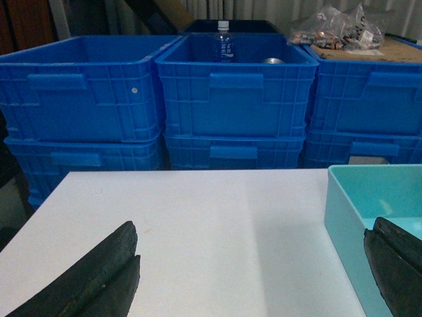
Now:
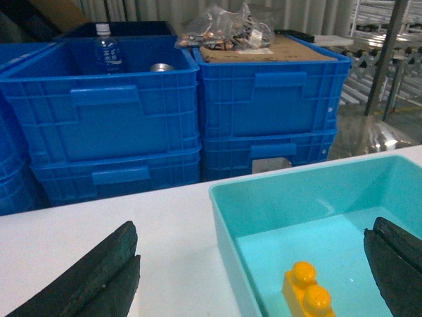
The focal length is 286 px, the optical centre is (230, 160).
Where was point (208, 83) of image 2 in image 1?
[322, 78]
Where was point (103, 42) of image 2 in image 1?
[221, 37]
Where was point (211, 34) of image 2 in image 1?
[322, 33]
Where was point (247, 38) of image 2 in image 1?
[358, 39]
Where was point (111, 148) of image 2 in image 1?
[229, 128]
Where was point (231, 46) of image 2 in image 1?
[340, 45]
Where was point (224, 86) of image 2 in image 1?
[337, 82]
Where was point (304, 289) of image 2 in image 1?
hidden
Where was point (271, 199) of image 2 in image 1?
[382, 187]
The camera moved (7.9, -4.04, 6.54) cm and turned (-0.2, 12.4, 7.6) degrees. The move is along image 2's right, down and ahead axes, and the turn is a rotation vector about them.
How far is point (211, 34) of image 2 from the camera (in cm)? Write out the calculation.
Same point in image 1: (322, 33)
Lens distortion: small
Corrected for the turn = (322, 33) rotated by (0.2, -12.4, -7.6) degrees = (241, 30)
Disparity in x = 241 − 211 = 30 px
Pixels from centre = 241 − 230 = 11 px
Depth = (focal length × move right − pixels from centre × move ahead) ÷ disparity = (286 × 7.9 − 11 × 6.54) ÷ 30 = (2259.4 − 71.94) ÷ 30 = 2187.46 ÷ 30 = 72.9 cm
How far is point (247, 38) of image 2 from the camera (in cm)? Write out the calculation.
Same point in image 1: (358, 39)
Lens distortion: small
Corrected for the turn = (358, 39) rotated by (0.2, -12.4, -7.6) degrees = (274, 34)
Disparity in x = 274 − 247 = 27 px
Pixels from centre = 274 − 230 = 44 px
Depth = (focal length × move right − pixels from centre × move ahead) ÷ disparity = (286 × 7.9 − 44 × 6.54) ÷ 27 = (2259.4 − 287.76) ÷ 27 = 1971.64 ÷ 27 = 73.0 cm
